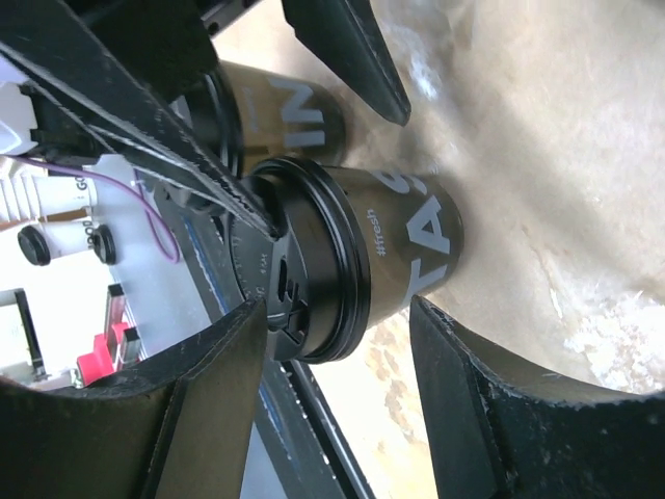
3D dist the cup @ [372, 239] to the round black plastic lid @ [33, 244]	94.1 centimetres
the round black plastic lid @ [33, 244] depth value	83.8 centimetres
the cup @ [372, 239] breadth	10.6 centimetres
